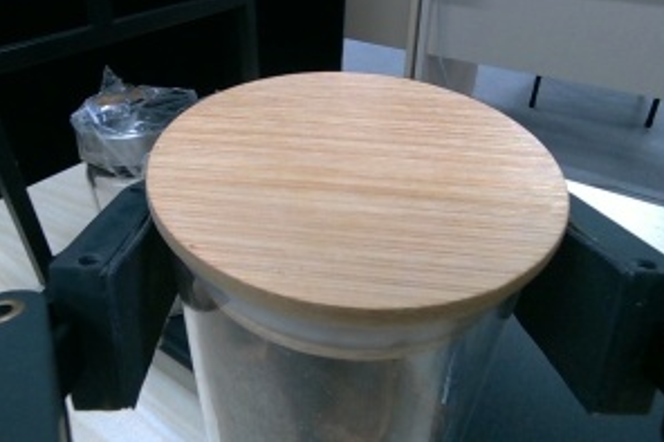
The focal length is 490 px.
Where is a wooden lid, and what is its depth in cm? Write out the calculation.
Location: (357, 198)
Endpoints: (150, 184), (566, 211)
Span in pixels = √((566 − 150)² + (211 − 184)²) = 417 px
Actual span ≈ 6.1 cm
Depth = focal length × actual span / span in pixels = 490 × 6.1 / 417 = 7.2 cm
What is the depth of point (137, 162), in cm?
20.6
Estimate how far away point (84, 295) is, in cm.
6.5
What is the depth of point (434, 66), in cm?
170.2
